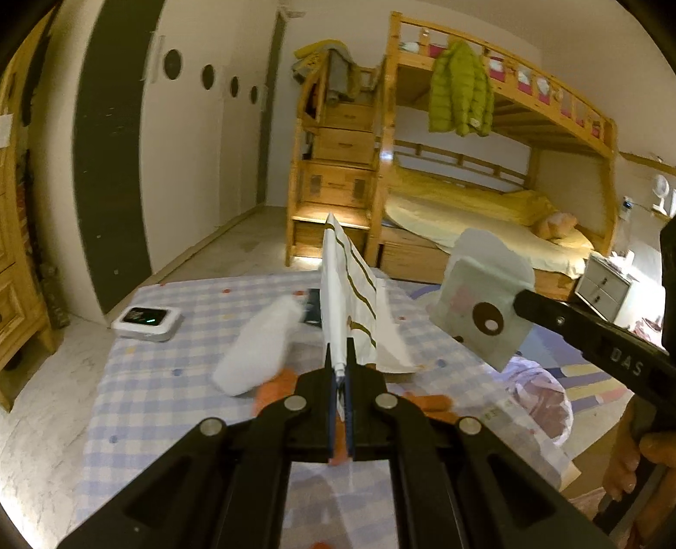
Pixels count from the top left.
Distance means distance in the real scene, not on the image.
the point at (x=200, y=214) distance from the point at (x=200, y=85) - 0.805 metres.
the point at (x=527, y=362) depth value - 0.496 metres.
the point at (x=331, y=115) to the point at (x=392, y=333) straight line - 2.179 metres.
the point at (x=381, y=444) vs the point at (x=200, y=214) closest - The point at (x=381, y=444).
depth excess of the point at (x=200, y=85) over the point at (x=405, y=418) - 1.002 metres.
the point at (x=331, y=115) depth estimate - 1.975 metres.
